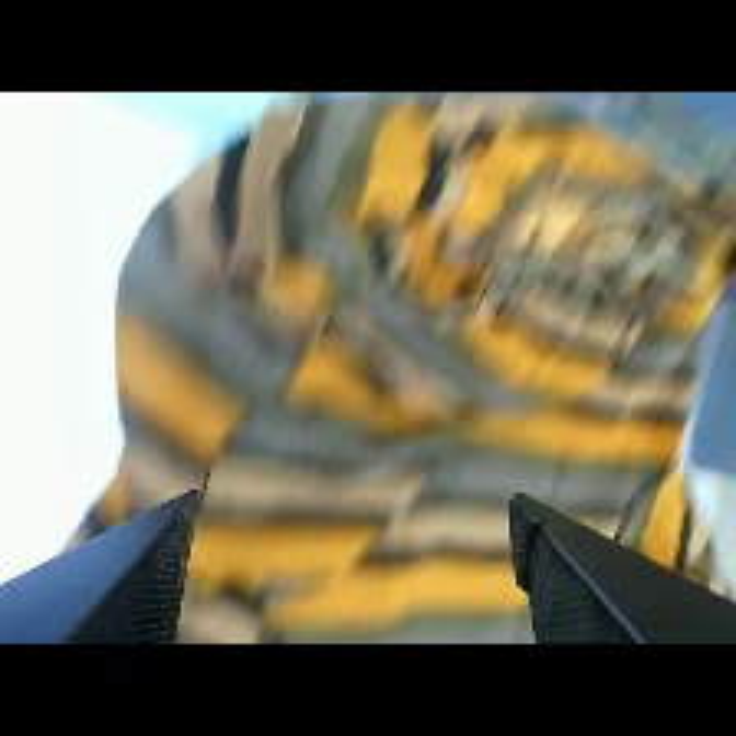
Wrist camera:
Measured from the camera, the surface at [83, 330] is 35.3 cm away.
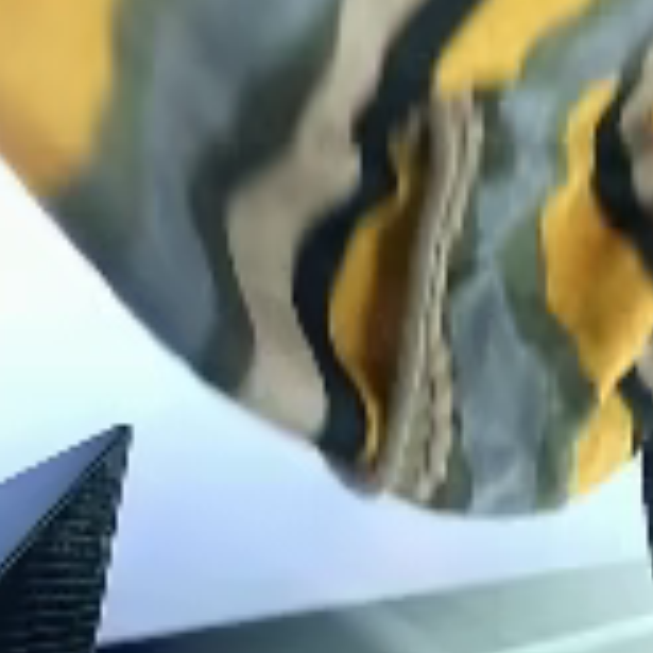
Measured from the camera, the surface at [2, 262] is 21.0 cm away.
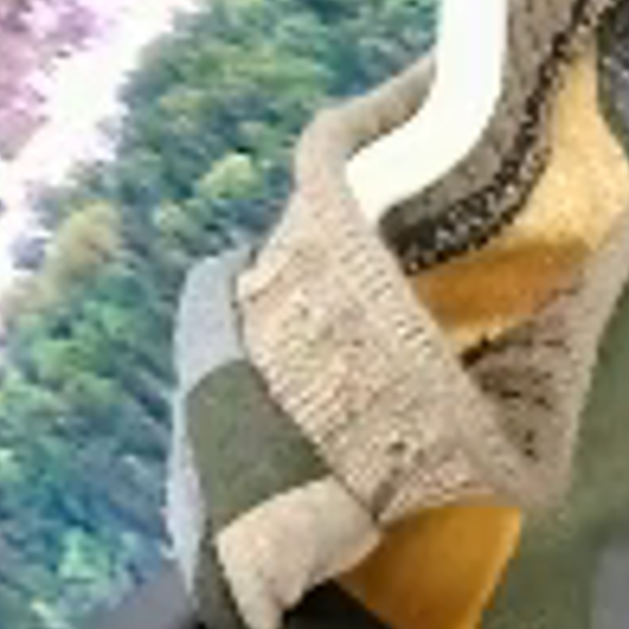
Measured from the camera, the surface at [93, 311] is 51.9 cm away.
